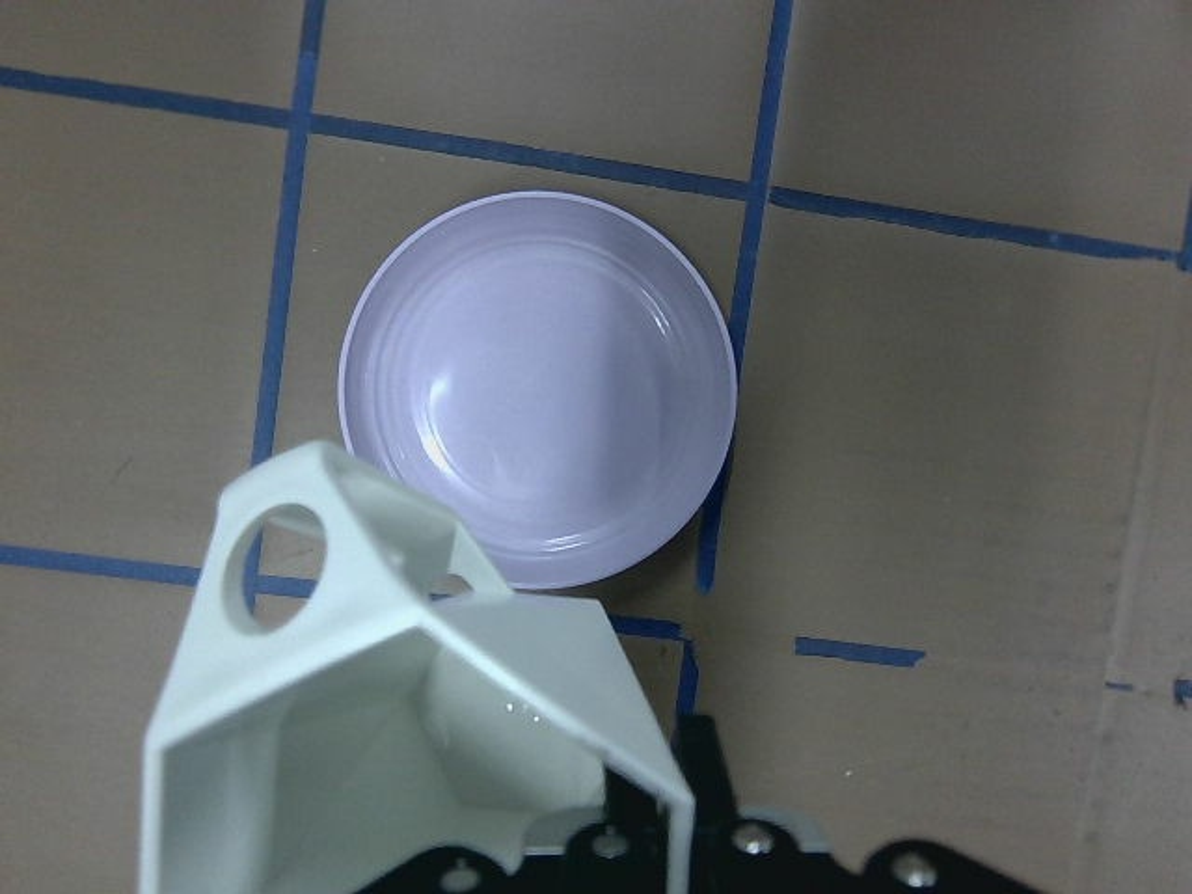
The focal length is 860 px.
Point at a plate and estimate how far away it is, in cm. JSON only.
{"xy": [541, 373], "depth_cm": 45.2}
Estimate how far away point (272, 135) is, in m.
0.440
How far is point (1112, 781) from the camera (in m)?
0.493
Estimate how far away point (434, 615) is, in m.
0.134
